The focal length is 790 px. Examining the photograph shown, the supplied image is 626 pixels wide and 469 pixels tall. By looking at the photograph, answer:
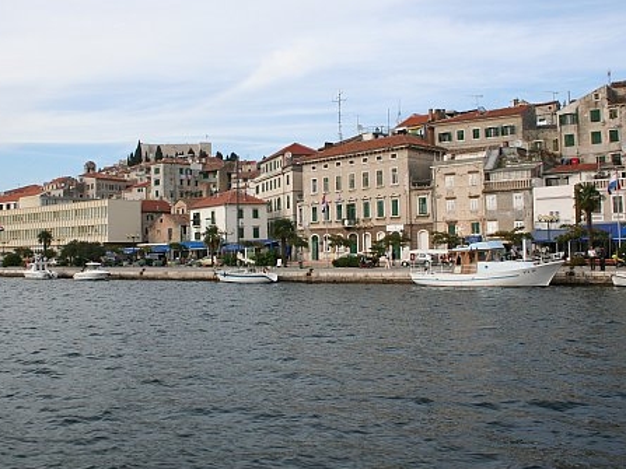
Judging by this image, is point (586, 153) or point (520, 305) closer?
point (520, 305)

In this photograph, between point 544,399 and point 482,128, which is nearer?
point 544,399

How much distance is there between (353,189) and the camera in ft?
257

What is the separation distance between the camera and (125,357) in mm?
24461

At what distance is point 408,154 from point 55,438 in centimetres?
6099

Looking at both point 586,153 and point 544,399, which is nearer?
point 544,399

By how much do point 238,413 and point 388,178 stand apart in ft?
196

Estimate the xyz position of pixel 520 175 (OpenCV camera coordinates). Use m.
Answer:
(17.42, -4.95, 66.88)

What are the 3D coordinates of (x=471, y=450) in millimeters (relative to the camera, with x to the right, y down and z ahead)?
(2708, 3690, 13736)

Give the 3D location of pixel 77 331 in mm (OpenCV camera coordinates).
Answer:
(-9700, 3981, 32655)

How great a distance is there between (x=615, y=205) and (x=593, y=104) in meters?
15.0

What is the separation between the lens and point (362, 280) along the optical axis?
59.8 m

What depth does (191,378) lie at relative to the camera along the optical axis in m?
20.4

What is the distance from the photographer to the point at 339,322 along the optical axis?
32.9 metres

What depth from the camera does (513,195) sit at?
67.0m

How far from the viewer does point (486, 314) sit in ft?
114

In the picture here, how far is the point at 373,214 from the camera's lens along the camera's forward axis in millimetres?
76085

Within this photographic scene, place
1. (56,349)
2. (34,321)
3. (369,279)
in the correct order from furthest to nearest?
(369,279)
(34,321)
(56,349)

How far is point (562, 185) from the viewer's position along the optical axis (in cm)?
6495

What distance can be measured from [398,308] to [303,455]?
25.3m

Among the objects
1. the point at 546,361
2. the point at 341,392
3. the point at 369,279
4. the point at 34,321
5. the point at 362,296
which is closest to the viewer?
the point at 341,392

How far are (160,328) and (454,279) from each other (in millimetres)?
25721

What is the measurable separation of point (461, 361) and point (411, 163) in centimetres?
5245
